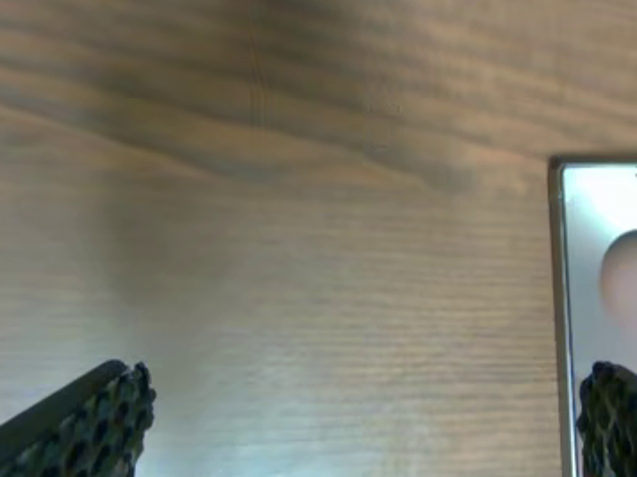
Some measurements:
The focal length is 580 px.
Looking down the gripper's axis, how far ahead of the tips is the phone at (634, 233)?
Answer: The phone at (634, 233): 142 millimeters.
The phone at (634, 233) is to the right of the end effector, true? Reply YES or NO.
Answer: YES
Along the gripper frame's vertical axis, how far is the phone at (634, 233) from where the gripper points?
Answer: You'd move 51 millimeters down.
